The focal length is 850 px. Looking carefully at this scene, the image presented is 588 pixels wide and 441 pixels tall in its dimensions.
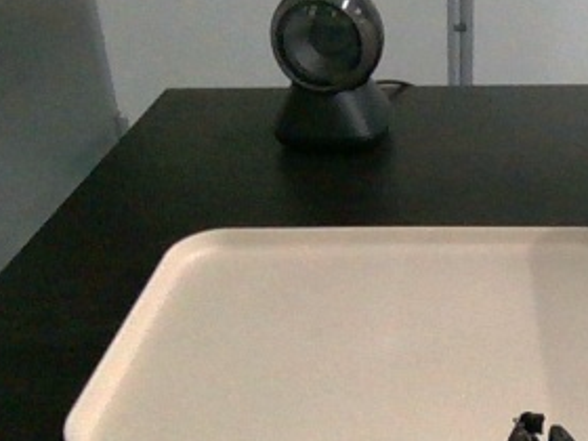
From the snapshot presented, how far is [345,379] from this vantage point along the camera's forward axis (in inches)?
17.81

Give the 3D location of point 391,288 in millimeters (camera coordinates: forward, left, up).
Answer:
(524, -60, -43)

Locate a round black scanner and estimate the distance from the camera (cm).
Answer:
(330, 55), 70.9 cm

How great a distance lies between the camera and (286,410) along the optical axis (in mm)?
436

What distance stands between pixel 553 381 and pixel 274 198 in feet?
0.977

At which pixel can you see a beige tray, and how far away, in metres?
[192, 372], 0.475 metres

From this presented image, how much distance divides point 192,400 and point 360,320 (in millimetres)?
107

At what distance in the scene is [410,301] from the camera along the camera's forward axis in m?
0.509

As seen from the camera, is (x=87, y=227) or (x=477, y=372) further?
(x=87, y=227)

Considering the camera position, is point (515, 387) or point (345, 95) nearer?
point (515, 387)

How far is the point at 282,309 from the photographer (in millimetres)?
519

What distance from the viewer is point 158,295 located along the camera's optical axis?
54.2 cm

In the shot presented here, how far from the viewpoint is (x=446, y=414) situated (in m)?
0.415

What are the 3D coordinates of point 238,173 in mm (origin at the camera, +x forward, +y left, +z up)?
(706, 43, 38)

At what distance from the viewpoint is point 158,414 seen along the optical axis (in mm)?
446

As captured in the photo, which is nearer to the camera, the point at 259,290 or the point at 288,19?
the point at 259,290

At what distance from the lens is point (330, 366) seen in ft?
1.521

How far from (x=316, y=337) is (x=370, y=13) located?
32.3 centimetres

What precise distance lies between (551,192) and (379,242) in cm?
14.7
